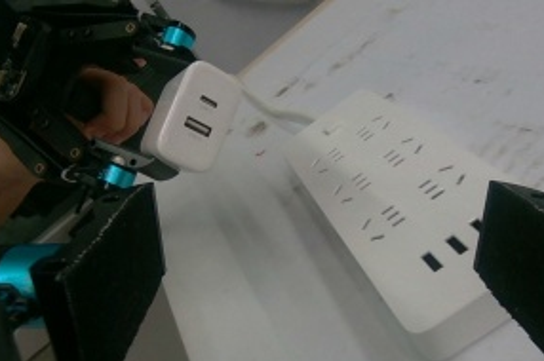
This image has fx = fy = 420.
A mislabeled point sits on the white power strip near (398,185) although it was supposed to mark the white charger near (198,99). Is the mistake an offset to the left or right?
Right
To bring the white power strip toward the white charger, should the gripper drag it rightward in the image?
No
If held right in front of the wrist camera, which would block less of the view, the white power strip or the white charger?
The white charger
Claim one says the white power strip is the smaller object; claim two says the white charger is the smaller object. Which is right, claim two or claim one?
Claim two
